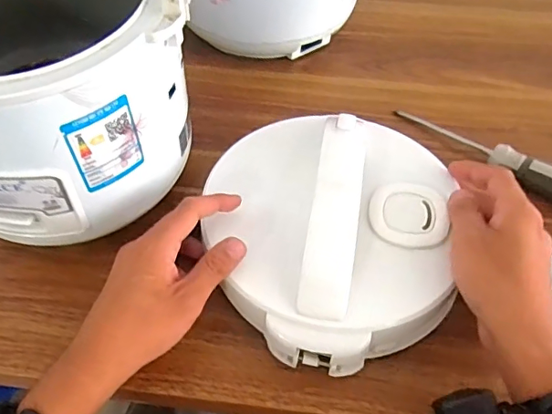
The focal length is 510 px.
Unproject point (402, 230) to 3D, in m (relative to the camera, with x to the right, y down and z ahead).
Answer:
(0.092, 0.017, 0.379)

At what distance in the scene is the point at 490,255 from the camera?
0.327 m

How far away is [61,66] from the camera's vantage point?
0.273 meters

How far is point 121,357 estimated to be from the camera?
0.300m

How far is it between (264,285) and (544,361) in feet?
0.560

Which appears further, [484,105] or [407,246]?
[484,105]

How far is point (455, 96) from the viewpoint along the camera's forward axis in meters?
0.533

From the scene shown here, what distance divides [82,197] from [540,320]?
0.967 ft

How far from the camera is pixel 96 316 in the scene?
320mm

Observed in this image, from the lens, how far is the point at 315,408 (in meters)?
0.344

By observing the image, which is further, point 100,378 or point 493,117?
point 493,117

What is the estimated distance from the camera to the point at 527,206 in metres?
0.346

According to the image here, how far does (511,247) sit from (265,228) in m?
0.162

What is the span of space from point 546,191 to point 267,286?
0.879ft

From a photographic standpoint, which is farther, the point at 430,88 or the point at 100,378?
the point at 430,88

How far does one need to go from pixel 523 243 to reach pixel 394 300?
0.087 m

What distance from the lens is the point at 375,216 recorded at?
0.385m

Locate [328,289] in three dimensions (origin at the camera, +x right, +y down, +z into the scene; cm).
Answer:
(3.4, 5.5, 33.8)

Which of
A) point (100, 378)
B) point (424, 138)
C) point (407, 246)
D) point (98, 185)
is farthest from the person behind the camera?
point (424, 138)

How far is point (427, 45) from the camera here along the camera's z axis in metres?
0.588

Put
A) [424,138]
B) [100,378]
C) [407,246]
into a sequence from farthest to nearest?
[424,138] → [407,246] → [100,378]

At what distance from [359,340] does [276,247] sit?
8.5cm

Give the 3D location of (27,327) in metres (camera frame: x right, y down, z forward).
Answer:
(-0.188, 0.092, 0.372)
